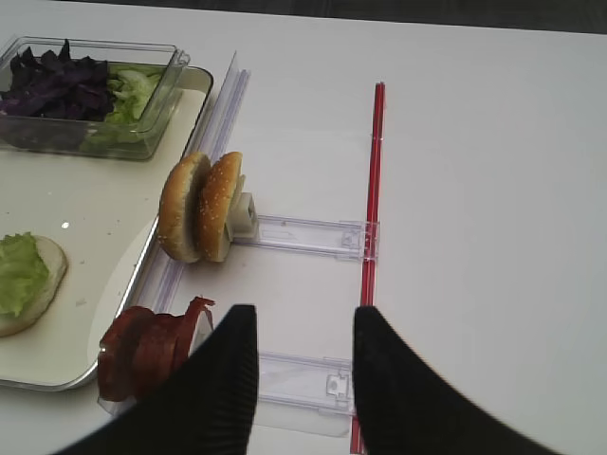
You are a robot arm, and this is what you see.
### How much distance separates the camera from the surface at (207, 230)? Measure in millimeters. Reply in plain English.
Estimated at 345 millimetres.

### At what distance from the camera does the surface at (409, 427) appear? Measure in millimeters. Reply in plain English.
I'd estimate 67 millimetres.

### How far back from the lens is the surface at (216, 43)? Measure in millimeters. Reply in plain English.
It's about 603 millimetres away.

### Which has the larger distance to the camera, the surface at (516, 70) or the surface at (39, 247)? Reply in plain English.
I think the surface at (516, 70).

### which one is more distant the surface at (46, 322) or the surface at (571, 113)
Reply in plain English.
The surface at (571, 113).

